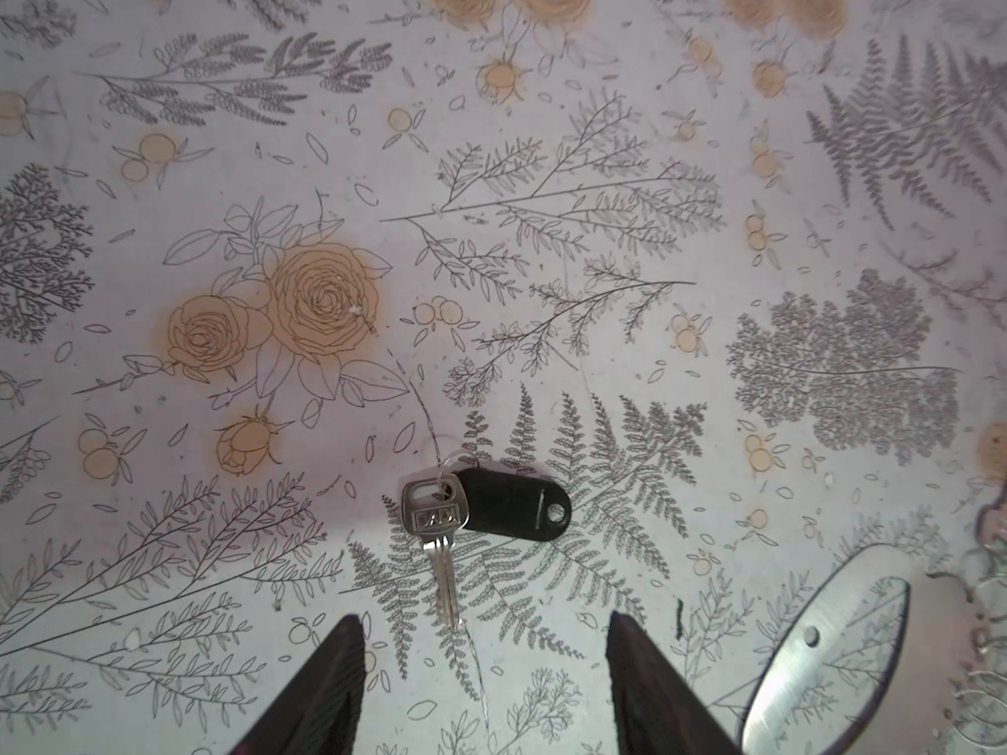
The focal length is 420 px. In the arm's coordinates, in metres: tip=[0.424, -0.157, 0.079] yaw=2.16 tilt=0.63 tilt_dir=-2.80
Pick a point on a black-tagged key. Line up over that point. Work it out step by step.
Black-tagged key: at (446, 568)
Spot straight below the gripper: (453, 569)
Gap right in the picture ≈ -0.003 m
Gap up in the picture ≈ 0.001 m
Picture right, in the arm's axes = (cos(yaw), sin(yaw)) = (cos(2.16), sin(2.16)) = (-0.556, 0.831)
Picture up, in the arm's axes = (-sin(yaw), cos(yaw)) = (-0.831, -0.556)
Move = gap right · picture right + gap up · picture up = -0.003 · (-0.556, 0.831) + 0.001 · (-0.831, -0.556) = (0.001, -0.003) m
New position = tip + move = (0.424, -0.157) + (0.001, -0.003) = (0.425, -0.160) m
Length of the move = √(0.001² + (-0.003)²) = 0.003 m
Lined up to begin with (within 0.02 m)? 0.003 < 0.02, so yes
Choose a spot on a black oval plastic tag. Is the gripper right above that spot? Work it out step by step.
Black oval plastic tag: at (514, 513)
Spot straight below the gripper: (453, 569)
Gap right in the picture ≈ 0.022 m
Gap up in the picture ≈ 0.019 m
Picture right, in the arm's axes = (cos(yaw), sin(yaw)) = (cos(2.16), sin(2.16)) = (-0.556, 0.831)
Picture up, in the arm's axes = (-sin(yaw), cos(yaw)) = (-0.831, -0.556)
Move = gap right · picture right + gap up · picture up = 0.022 · (-0.556, 0.831) + 0.019 · (-0.831, -0.556) = (-0.028, 0.008) m
New position = tip + move = (0.424, -0.157) + (-0.028, 0.008) = (0.396, -0.149) m
Length of the move = √((-0.028)² + 0.008²) = 0.029 m
Lined up (within 0.02 m)? 0.029 ≥ 0.02, so no
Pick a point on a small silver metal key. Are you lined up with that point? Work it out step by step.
Small silver metal key: at (433, 523)
Spot straight below the gripper: (453, 569)
Gap right in the picture ≈ -0.008 m
Gap up in the picture ≈ 0.016 m
Picture right, in the arm's axes = (cos(yaw), sin(yaw)) = (cos(2.16), sin(2.16)) = (-0.556, 0.831)
Picture up, in the arm's axes = (-sin(yaw), cos(yaw)) = (-0.831, -0.556)
Move = gap right · picture right + gap up · picture up = -0.008 · (-0.556, 0.831) + 0.016 · (-0.831, -0.556) = (-0.009, -0.016) m
New position = tip + move = (0.424, -0.157) + (-0.009, -0.016) = (0.415, -0.173) m
Length of the move = √((-0.009)² + (-0.016)²) = 0.018 m
Lined up (within 0.02 m)? 0.018 < 0.02, so yes
